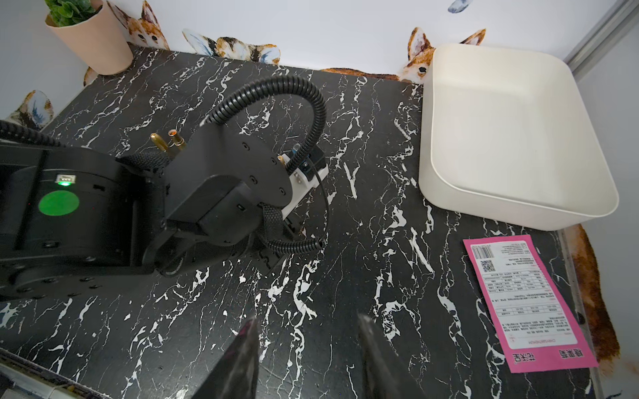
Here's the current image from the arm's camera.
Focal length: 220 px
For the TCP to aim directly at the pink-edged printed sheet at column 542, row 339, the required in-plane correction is 0.323 meters to the right and 0.212 meters down.
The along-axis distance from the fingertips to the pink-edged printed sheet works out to 0.139 meters.
